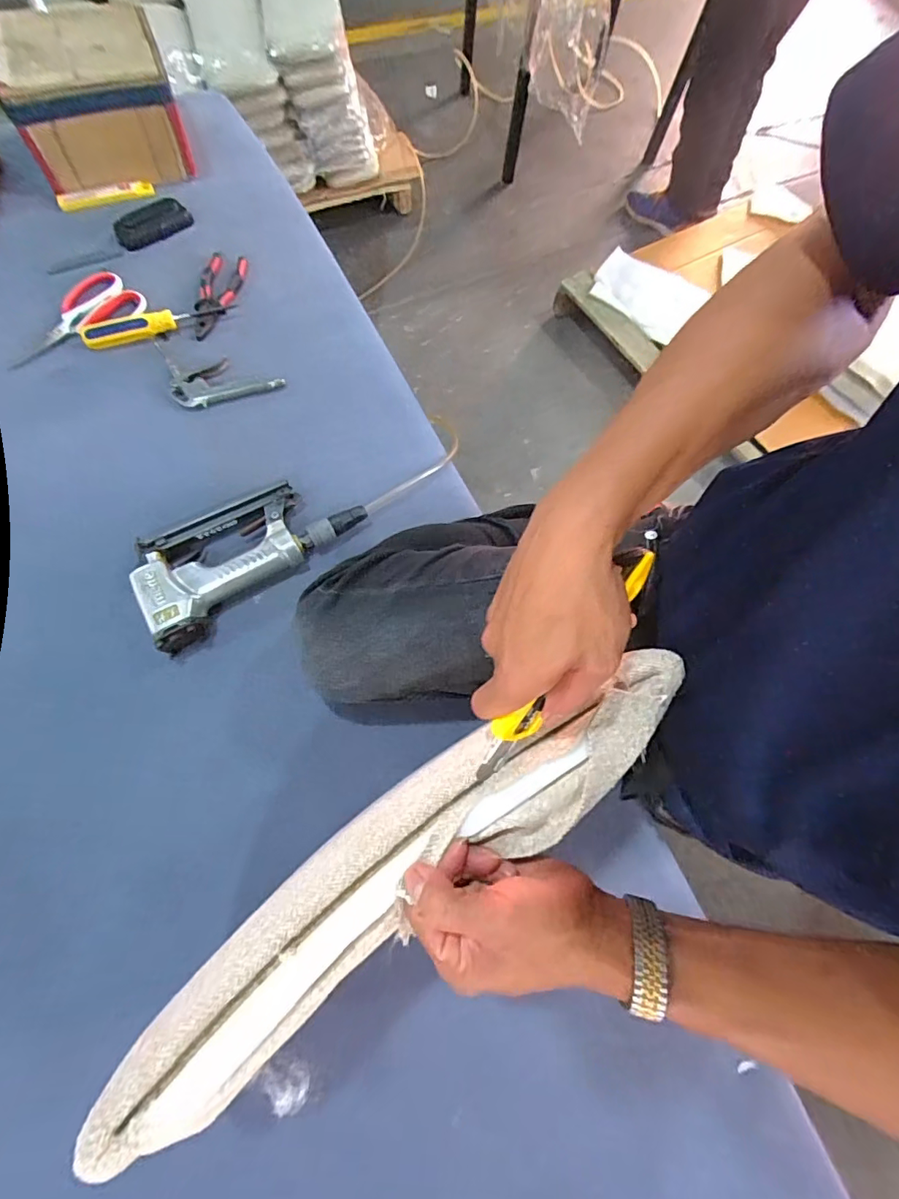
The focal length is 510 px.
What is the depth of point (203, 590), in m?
0.55
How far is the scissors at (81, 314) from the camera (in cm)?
68.6
